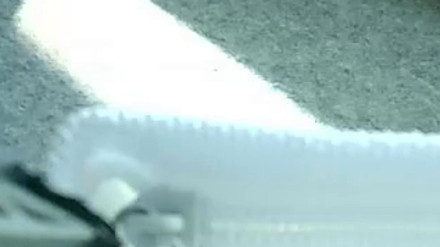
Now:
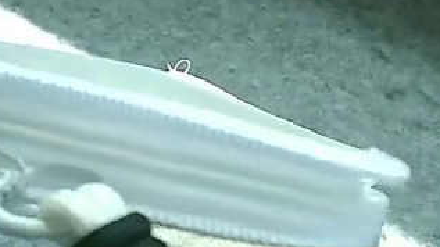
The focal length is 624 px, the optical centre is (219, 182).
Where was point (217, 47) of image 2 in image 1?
[332, 45]
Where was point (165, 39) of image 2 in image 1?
[282, 32]
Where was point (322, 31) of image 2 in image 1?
out of view
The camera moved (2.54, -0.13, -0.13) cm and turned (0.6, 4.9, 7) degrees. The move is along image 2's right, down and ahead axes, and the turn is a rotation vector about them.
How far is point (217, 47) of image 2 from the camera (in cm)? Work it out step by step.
Same point in image 1: (332, 45)
Lens distortion: small
With the camera's turn undone = (332, 45) rotated by (-0.6, -4.9, -7) degrees = (261, 44)
Shift in x = 261 - 217 = 44 px
Pixels from centre = 261 - 219 = 42 px
Depth = (focal length · move right - pixels from centre · move ahead) / shift = (624 · 2.54 - 42 · (-0.13)) / 44 = (1584.96 - (-5.46)) / 44 = 1590.42 / 44 = 36.1 cm
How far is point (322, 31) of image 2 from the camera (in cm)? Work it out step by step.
Same point in image 1: out of view, so can't triangulate
Depth by eye ≈ 38.2 cm
